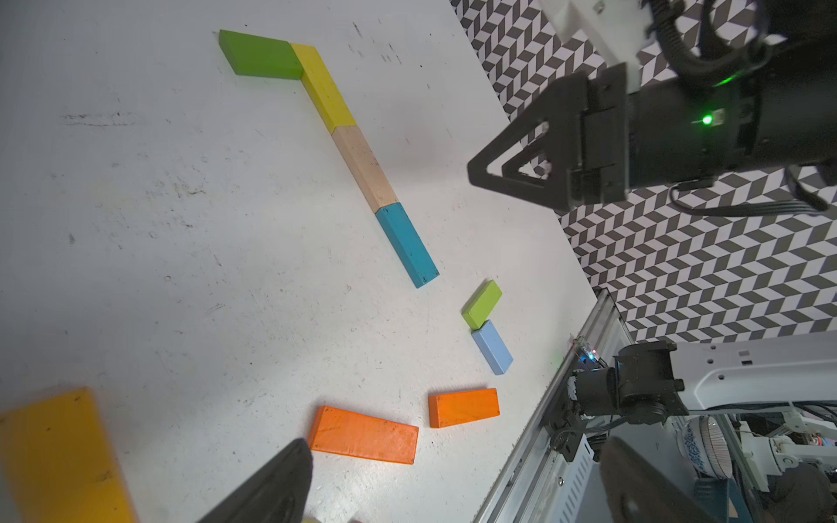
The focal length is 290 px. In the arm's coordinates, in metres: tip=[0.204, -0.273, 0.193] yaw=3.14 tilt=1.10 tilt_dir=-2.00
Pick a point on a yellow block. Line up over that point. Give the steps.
Yellow block: at (318, 82)
Going straight down, the gripper lands at: (293, 443)
Error right in the picture ≈ -0.051 m, ignoring height (the point only appears right of the landing spot because of the viewpoint)
Error up in the picture ≈ 0.321 m
Picture right, in the arm's axes = (cos(yaw), sin(yaw)) = (cos(3.14), sin(3.14)) = (-1.000, 0.002)
Picture up, in the arm's axes = (-sin(yaw), cos(yaw)) = (-0.002, -1.000)
Move = error right * picture right + error up * picture up = -0.051 * (-1.000, 0.002) + 0.321 * (-0.002, -1.000) = (0.050, -0.321) m
New position = tip + move = (0.204, -0.273) + (0.050, -0.321) = (0.254, -0.594) m
Distance to move = sqrt(0.050^2 + (-0.321)^2) = 0.325 m
Lined up already (within 0.02 m)? 0.325 >= 0.02, so no
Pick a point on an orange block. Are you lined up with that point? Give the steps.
Orange block: at (347, 433)
Going straight down, the gripper lands at: (293, 443)
Error right in the picture ≈ 0.036 m
Error up in the picture ≈ 0.006 m
Picture right, in the arm's axes = (cos(yaw), sin(yaw)) = (cos(3.14), sin(3.14)) = (-1.000, 0.002)
Picture up, in the arm's axes = (-sin(yaw), cos(yaw)) = (-0.002, -1.000)
Move = error right * picture right + error up * picture up = 0.036 * (-1.000, 0.002) + 0.006 * (-0.002, -1.000) = (-0.036, -0.006) m
New position = tip + move = (0.204, -0.273) + (-0.036, -0.006) = (0.168, -0.279) m
Distance to move = sqrt((-0.036)^2 + (-0.006)^2) = 0.036 m
Lined up (within 0.02 m)? 0.036 >= 0.02, so no
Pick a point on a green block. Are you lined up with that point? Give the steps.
Green block: at (257, 55)
Going straight down, the gripper lands at: (293, 443)
Error right in the picture ≈ -0.104 m
Error up in the picture ≈ 0.303 m
Picture right, in the arm's axes = (cos(yaw), sin(yaw)) = (cos(3.14), sin(3.14)) = (-1.000, 0.002)
Picture up, in the arm's axes = (-sin(yaw), cos(yaw)) = (-0.002, -1.000)
Move = error right * picture right + error up * picture up = -0.104 * (-1.000, 0.002) + 0.303 * (-0.002, -1.000) = (0.103, -0.303) m
New position = tip + move = (0.204, -0.273) + (0.103, -0.303) = (0.307, -0.576) m
Distance to move = sqrt(0.103^2 + (-0.303)^2) = 0.320 m
Lined up (within 0.02 m)? 0.320 >= 0.02, so no
